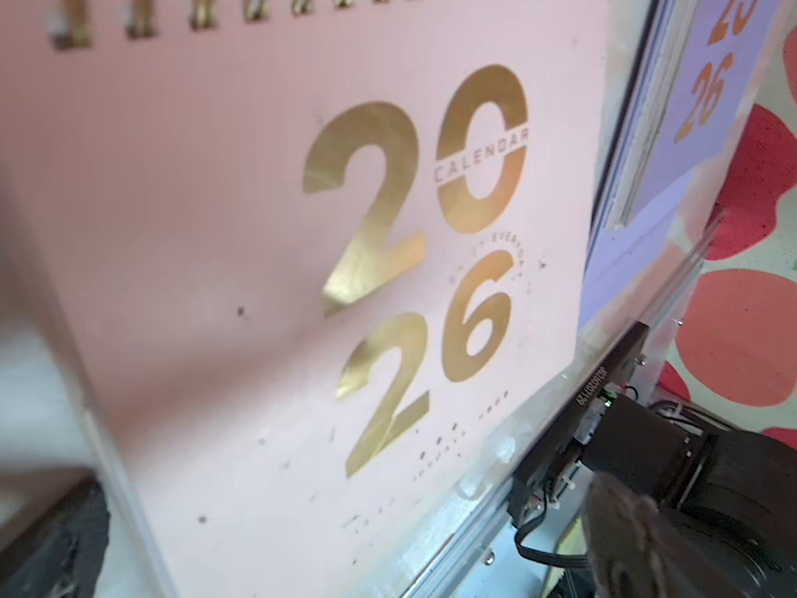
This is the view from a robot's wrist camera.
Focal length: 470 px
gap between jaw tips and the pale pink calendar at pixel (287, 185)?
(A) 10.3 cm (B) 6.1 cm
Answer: (B)
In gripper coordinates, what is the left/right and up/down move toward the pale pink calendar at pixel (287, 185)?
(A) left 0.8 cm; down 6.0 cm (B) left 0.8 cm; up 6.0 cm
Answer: (B)
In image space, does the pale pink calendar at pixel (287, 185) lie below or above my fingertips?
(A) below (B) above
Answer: (B)
